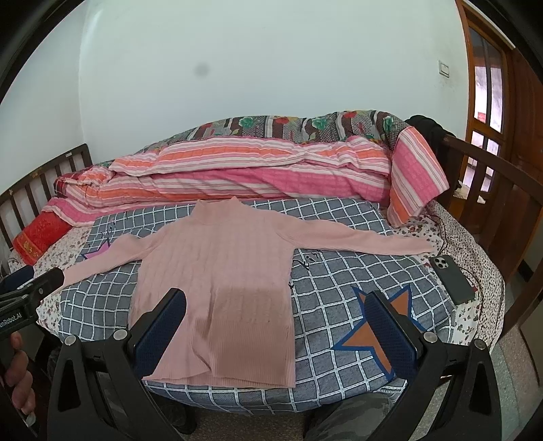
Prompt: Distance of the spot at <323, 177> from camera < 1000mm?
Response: Yes.

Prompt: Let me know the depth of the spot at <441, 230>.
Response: 477mm.

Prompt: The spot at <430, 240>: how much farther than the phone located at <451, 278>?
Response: 130mm.

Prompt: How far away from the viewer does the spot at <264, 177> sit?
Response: 633mm.

